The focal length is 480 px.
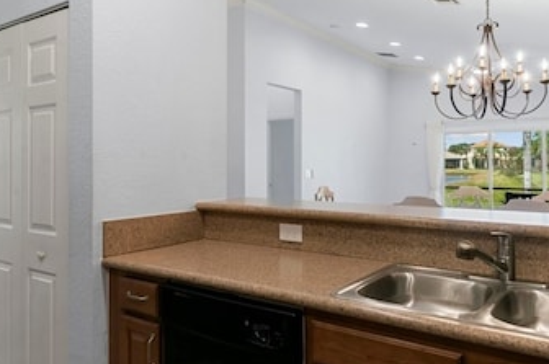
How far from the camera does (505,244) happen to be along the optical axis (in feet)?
5.51

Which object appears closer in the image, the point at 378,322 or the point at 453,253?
the point at 378,322

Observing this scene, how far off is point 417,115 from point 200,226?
6843mm

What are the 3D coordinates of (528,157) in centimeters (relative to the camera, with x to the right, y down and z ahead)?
(423, -43, 816)

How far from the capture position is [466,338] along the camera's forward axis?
4.13 feet

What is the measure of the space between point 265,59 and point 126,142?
3.54 meters

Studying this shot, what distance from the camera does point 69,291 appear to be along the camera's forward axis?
2084 mm

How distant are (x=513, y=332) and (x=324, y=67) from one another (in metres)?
5.67

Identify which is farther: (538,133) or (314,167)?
(538,133)

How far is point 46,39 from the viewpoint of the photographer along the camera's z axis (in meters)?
2.14

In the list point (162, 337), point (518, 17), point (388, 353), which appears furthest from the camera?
point (518, 17)

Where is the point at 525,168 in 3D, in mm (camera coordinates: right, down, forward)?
(4182, -237, 8184)

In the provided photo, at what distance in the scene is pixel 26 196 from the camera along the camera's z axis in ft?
7.40

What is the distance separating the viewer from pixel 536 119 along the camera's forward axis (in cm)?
792

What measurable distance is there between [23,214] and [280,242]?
1220mm

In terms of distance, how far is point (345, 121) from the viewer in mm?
7183

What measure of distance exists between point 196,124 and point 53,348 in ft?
4.04

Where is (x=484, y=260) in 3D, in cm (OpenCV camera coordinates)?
(68, 25, 161)

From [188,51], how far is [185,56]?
1.6 inches

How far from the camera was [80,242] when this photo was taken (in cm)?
203

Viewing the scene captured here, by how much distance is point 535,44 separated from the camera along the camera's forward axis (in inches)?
214

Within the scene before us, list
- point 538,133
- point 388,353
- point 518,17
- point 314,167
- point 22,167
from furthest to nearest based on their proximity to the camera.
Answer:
point 538,133
point 314,167
point 518,17
point 22,167
point 388,353

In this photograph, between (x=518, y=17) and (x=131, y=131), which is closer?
(x=131, y=131)
